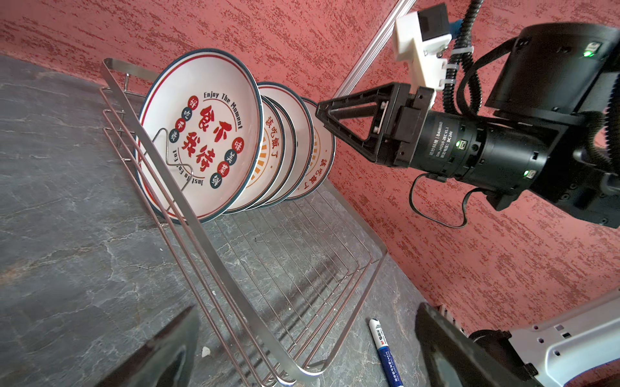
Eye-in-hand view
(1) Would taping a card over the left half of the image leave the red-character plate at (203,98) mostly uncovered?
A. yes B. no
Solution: B. no
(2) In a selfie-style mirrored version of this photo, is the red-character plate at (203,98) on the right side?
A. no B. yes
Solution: B. yes
